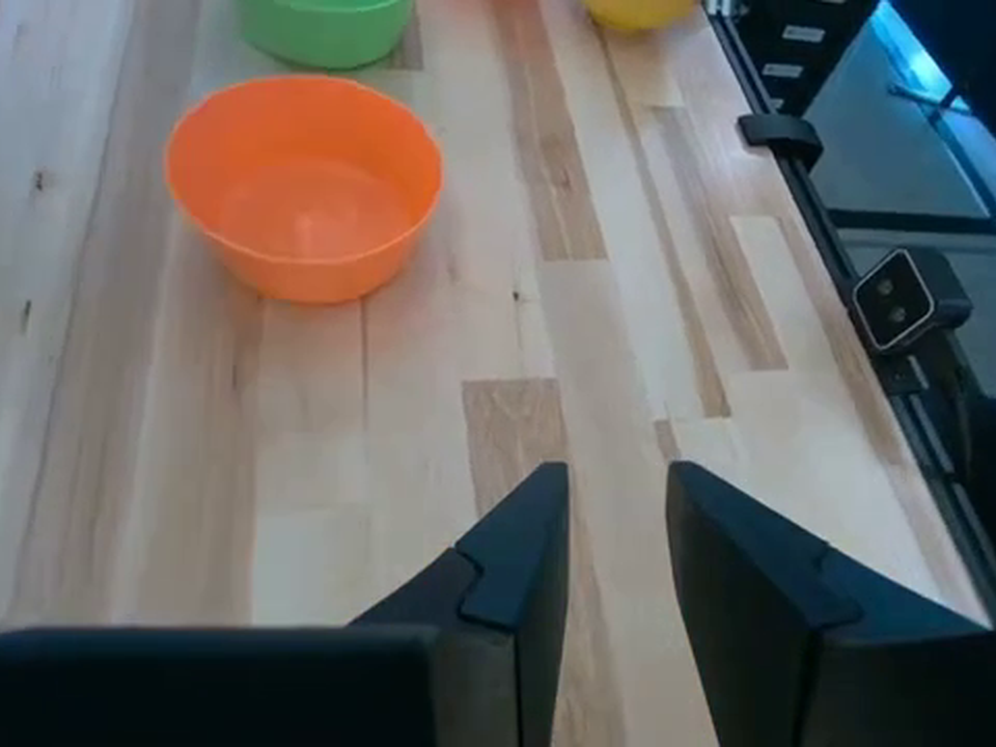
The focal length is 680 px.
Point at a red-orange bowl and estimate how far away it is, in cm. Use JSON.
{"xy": [303, 183], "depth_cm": 34.9}
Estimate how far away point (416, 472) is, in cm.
28.6
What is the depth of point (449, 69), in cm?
43.0
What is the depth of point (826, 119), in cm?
208.3
